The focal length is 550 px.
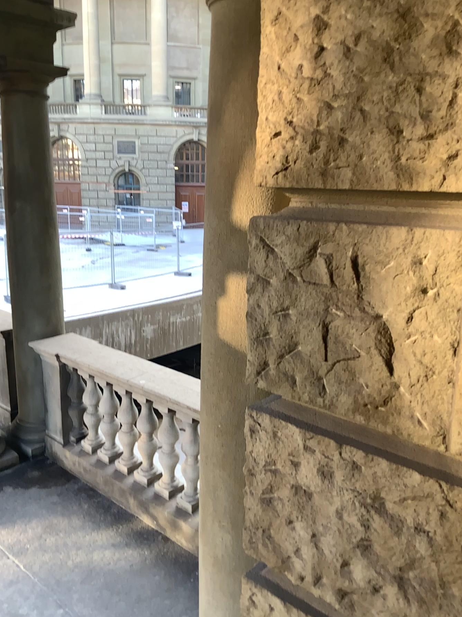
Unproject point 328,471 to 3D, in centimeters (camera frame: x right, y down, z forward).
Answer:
(24, 39, 133)

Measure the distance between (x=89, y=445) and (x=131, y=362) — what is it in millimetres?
854

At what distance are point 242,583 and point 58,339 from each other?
323 cm

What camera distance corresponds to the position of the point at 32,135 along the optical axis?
4.24 m

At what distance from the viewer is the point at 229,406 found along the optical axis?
2.07 m

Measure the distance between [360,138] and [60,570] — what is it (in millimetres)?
3163

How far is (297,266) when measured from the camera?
129 centimetres

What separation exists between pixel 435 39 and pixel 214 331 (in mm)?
1263

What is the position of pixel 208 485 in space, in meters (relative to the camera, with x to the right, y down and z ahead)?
(-0.09, 0.70, 2.22)

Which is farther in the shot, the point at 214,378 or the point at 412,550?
the point at 214,378

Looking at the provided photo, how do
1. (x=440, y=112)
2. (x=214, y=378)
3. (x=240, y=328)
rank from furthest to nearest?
(x=214, y=378)
(x=240, y=328)
(x=440, y=112)

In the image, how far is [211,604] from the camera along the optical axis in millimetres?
2270

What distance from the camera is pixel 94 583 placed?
10.5ft

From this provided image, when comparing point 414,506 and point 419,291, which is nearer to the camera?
point 419,291

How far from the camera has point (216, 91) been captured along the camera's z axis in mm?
1873

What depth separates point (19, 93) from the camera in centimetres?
413

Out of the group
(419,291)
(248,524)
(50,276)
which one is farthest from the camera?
(50,276)

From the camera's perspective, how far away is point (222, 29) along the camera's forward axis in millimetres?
1815

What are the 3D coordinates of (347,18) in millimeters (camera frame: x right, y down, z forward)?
(236, -589, 1110)

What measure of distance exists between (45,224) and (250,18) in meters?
3.16

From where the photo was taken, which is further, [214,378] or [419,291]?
[214,378]

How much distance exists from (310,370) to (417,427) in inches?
11.0

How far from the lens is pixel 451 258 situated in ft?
3.40
